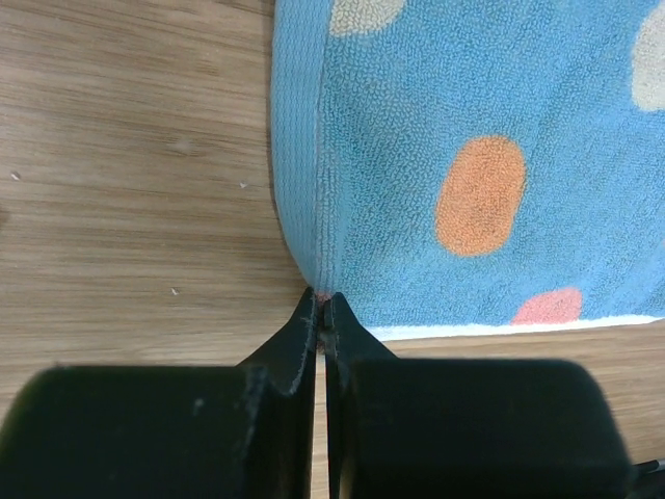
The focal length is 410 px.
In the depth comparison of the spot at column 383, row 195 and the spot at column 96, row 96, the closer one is the spot at column 96, row 96.
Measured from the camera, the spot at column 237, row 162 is 122 mm away.
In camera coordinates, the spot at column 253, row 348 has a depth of 154 mm.
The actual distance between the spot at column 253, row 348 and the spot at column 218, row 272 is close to 36 mm.
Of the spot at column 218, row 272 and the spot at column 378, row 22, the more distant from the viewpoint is the spot at column 218, row 272.
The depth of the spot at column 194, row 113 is 113 mm.
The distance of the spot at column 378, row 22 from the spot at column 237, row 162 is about 57 mm.
